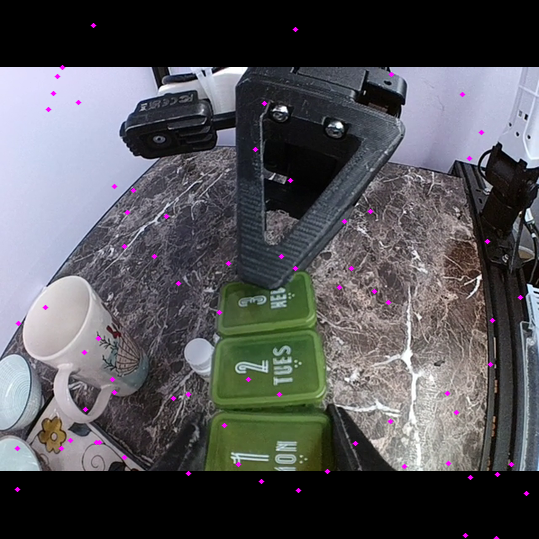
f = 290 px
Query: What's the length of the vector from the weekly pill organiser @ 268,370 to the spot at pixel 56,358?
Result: 20.8 cm.
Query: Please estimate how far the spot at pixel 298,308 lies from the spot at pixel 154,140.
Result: 12.4 cm.
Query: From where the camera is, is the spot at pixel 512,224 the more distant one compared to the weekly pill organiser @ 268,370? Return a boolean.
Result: True
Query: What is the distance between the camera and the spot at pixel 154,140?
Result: 14.8 cm.
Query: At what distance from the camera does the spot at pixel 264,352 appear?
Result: 10.0 cm.
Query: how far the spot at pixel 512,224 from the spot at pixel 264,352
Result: 48.4 cm.
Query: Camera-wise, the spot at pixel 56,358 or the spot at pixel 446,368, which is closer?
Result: The spot at pixel 56,358.
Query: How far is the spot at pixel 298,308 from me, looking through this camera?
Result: 11.0 cm.
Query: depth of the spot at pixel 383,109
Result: 10.3 cm.
